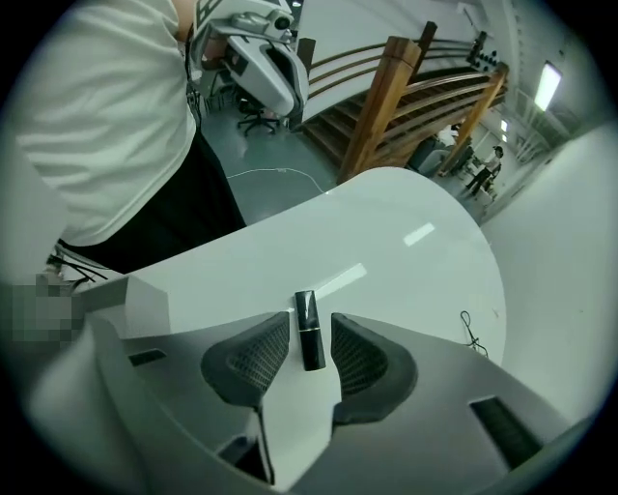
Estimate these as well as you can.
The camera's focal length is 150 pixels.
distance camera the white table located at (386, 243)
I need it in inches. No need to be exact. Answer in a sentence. The camera sees the white table located at (386, 243) at a depth of 9in.
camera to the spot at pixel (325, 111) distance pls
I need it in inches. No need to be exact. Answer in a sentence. In this image, the depth of the spot at pixel (325, 111) is roughly 68in.
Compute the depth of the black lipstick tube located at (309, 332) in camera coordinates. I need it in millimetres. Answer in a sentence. The black lipstick tube located at (309, 332) lies at roughly 141mm from the camera.
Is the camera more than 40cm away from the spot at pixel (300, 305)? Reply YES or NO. NO
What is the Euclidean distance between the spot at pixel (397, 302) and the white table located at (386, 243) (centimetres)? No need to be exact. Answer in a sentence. The segment joining the spot at pixel (397, 302) and the white table located at (386, 243) has a length of 10cm.
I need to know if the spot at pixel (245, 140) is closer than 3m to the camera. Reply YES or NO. YES
